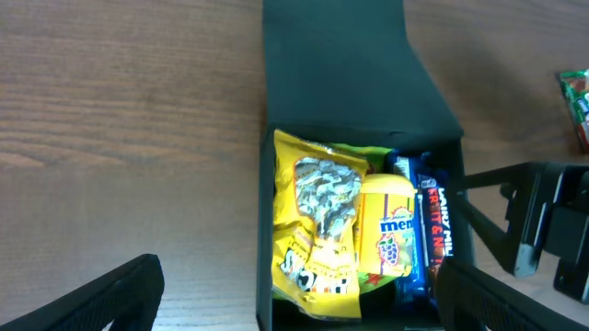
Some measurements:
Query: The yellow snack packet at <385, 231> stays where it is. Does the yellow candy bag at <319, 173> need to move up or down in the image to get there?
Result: Down.
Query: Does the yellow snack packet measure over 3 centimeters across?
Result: Yes.
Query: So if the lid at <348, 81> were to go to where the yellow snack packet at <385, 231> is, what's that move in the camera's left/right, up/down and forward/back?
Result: Right 2.6 centimeters, down 14.9 centimeters, back 4.6 centimeters.
